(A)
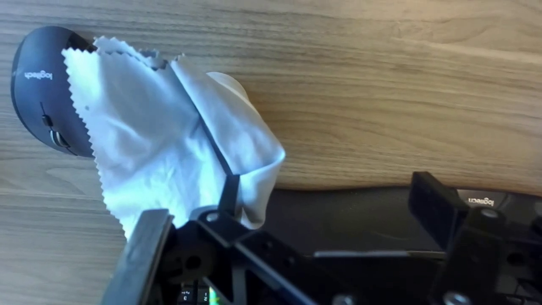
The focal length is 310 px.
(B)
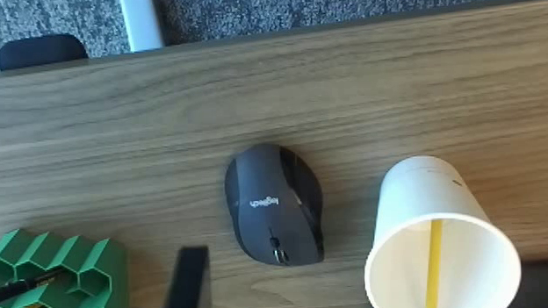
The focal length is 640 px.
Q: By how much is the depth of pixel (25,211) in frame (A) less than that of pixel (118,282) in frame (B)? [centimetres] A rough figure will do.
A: 21 centimeters.
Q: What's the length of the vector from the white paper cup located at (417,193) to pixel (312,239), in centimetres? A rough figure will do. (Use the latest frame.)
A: Approximately 9 centimeters.
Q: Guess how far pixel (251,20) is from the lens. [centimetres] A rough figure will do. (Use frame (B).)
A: Approximately 123 centimeters.
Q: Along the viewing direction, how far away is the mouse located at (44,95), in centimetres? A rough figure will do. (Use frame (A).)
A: Approximately 22 centimeters.
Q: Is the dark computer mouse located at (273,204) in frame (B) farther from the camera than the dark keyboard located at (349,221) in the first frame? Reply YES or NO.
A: YES.
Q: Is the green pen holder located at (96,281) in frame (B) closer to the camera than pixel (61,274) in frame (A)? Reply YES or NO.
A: NO.
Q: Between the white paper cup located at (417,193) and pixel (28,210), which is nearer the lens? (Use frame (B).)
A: The white paper cup located at (417,193).
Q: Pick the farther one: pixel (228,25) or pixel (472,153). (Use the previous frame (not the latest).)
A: Pixel (472,153).
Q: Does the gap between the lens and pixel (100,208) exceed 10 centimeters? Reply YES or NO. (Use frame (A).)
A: YES.
